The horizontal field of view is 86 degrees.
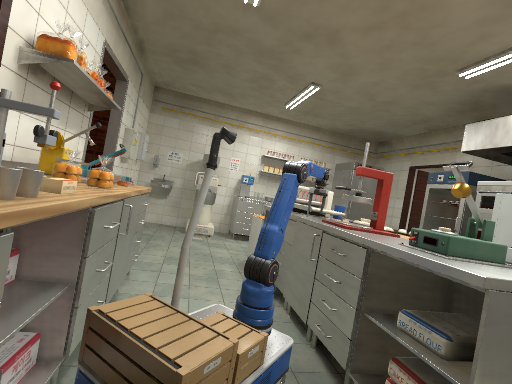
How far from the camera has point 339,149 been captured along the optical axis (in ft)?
21.17

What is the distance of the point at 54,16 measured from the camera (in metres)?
1.81

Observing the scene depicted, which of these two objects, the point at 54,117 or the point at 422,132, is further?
the point at 422,132

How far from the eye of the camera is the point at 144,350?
32.87 inches

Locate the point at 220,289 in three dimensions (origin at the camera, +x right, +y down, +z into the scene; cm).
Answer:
(-34.4, 94.5, 268.0)

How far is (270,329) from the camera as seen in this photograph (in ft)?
4.51

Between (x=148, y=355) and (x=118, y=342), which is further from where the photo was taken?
(x=118, y=342)

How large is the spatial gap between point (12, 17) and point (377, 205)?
248.5 centimetres

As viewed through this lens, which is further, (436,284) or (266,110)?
(266,110)

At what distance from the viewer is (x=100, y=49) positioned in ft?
8.62

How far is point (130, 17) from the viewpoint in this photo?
10.674 ft

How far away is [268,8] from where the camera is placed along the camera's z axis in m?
2.66

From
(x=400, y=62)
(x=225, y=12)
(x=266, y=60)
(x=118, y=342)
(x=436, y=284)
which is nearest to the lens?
(x=118, y=342)

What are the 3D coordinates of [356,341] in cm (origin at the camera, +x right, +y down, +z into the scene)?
(52.3, 77.8, 143.9)

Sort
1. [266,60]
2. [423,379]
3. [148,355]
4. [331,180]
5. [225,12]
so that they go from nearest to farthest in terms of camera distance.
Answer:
[148,355], [423,379], [225,12], [266,60], [331,180]

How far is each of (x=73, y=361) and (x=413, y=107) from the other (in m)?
5.01

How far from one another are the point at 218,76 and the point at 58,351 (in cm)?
423.8

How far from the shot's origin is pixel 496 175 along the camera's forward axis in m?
4.02

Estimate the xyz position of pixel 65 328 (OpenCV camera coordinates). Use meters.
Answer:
(-0.796, 0.570, 1.155)

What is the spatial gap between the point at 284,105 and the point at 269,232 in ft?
14.12

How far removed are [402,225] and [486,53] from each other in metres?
3.62

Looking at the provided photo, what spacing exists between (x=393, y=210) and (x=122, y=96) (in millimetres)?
5462

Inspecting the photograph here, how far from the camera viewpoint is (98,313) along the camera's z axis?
1.00 metres
